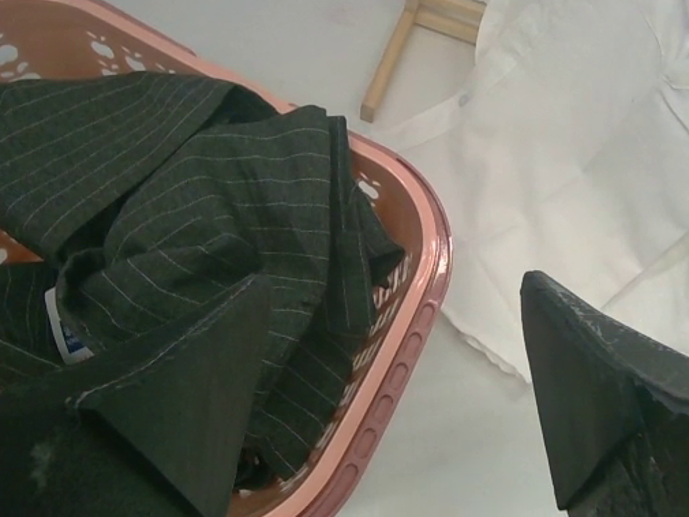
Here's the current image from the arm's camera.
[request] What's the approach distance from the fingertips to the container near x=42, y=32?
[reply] 18.3 centimetres
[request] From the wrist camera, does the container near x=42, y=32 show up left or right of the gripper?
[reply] left
